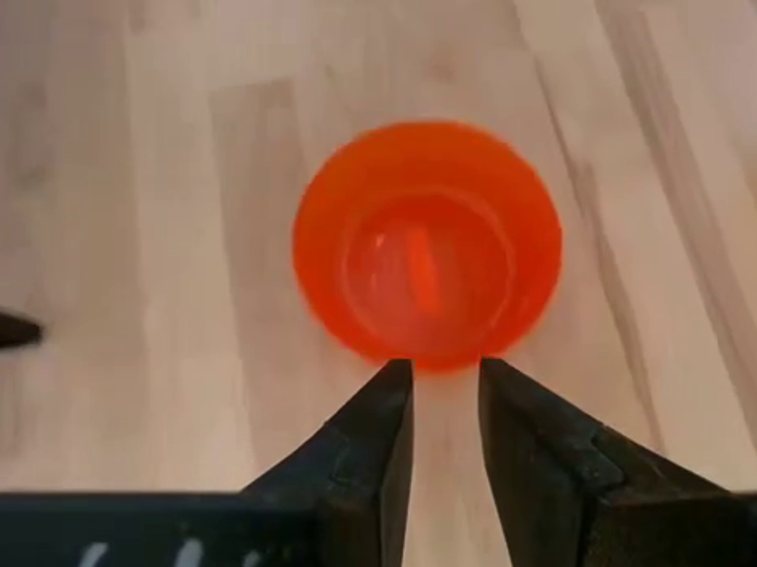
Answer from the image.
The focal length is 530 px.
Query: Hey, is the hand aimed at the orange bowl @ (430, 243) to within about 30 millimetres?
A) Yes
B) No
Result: A
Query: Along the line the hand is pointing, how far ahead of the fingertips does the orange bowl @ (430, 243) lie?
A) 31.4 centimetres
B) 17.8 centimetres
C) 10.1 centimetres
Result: B
